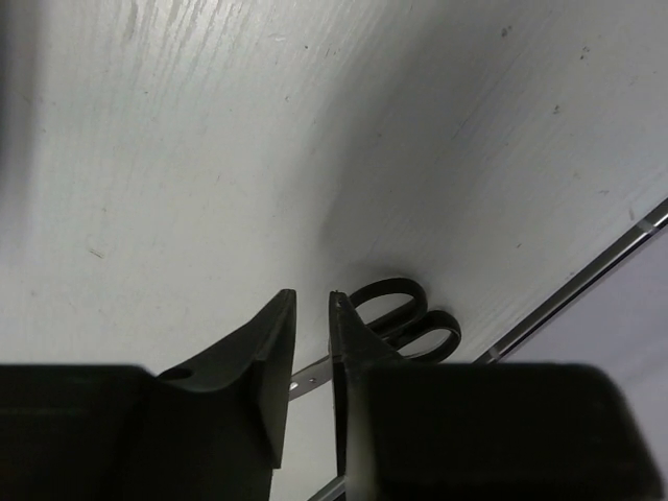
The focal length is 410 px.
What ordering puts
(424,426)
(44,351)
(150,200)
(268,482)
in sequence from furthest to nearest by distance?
(44,351)
(150,200)
(268,482)
(424,426)

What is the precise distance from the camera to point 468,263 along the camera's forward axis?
0.618 ft

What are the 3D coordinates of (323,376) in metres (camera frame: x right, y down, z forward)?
(-0.002, 0.070, 0.236)

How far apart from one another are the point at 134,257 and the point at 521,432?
190 mm

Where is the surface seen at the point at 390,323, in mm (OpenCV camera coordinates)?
(32, 34, 204)

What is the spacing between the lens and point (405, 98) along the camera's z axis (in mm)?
144

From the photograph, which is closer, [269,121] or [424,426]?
[424,426]

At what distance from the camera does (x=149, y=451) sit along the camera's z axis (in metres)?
0.038

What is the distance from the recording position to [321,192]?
0.167m

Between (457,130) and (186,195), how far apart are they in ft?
0.360

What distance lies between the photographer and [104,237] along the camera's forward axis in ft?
0.598

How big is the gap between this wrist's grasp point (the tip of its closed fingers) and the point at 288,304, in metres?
0.023

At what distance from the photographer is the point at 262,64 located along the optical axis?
0.452 feet

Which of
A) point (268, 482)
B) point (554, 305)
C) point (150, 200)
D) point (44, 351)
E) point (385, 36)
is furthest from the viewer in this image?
point (44, 351)

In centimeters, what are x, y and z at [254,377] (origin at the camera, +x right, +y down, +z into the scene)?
(-1.3, 2.2, 7.4)

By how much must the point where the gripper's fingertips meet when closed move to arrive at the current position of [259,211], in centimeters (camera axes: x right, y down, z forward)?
(-2.3, -3.5, 2.3)

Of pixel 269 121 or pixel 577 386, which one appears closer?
pixel 577 386

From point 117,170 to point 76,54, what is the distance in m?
0.042

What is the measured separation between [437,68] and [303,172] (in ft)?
0.200

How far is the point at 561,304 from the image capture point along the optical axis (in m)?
0.202

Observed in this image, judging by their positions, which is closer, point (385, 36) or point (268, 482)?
point (268, 482)

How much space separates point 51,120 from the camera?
150 millimetres

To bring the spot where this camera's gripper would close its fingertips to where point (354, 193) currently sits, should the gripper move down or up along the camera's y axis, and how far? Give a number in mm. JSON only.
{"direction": "up", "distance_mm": 42}

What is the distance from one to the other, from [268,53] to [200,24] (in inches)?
0.90

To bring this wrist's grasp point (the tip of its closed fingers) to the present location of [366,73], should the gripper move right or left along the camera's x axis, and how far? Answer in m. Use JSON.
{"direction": "right", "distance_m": 0.019}

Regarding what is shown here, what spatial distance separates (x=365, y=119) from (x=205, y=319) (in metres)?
0.131

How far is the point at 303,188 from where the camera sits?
0.166 metres
